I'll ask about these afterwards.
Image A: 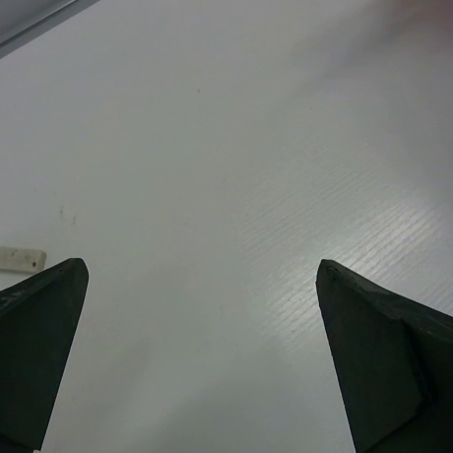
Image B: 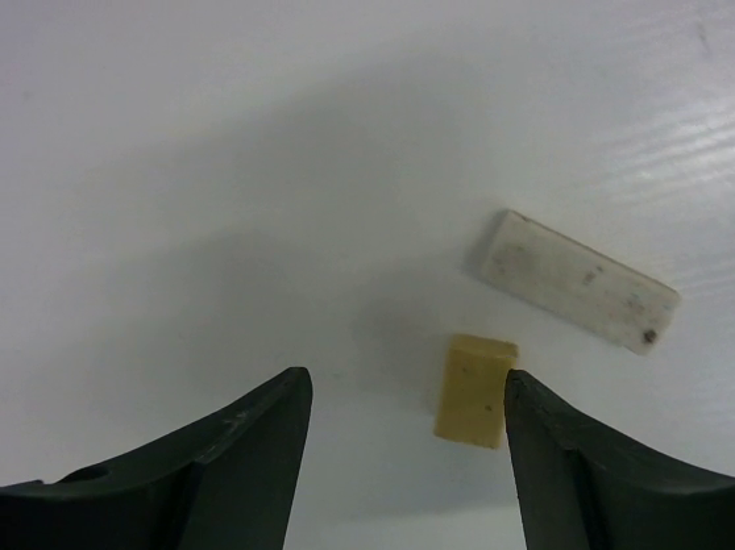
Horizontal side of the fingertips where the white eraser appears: right
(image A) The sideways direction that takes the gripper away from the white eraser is right.
